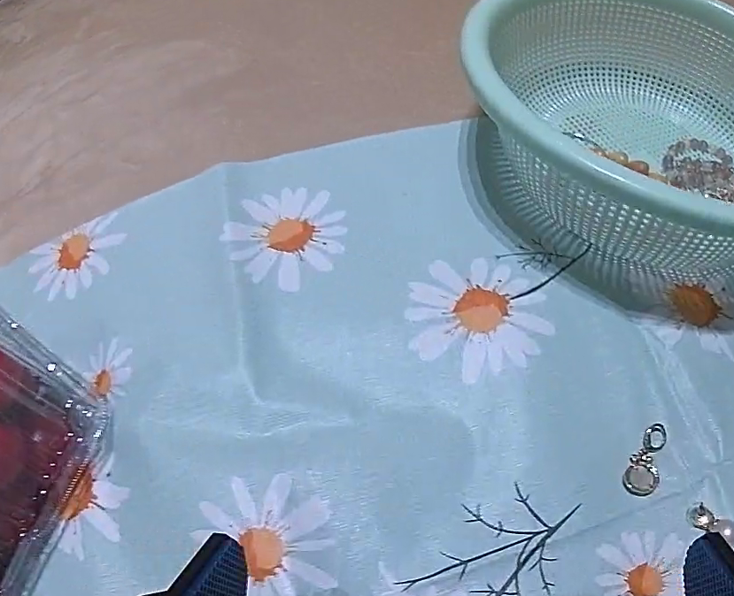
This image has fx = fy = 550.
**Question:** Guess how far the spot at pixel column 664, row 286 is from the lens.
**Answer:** Close to 23.1 cm.

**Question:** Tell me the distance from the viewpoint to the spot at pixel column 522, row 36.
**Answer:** I'd estimate 27.7 cm.

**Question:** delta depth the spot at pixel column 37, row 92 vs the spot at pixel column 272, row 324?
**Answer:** by 20.1 cm

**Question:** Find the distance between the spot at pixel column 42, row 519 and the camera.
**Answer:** Approximately 19.5 cm.

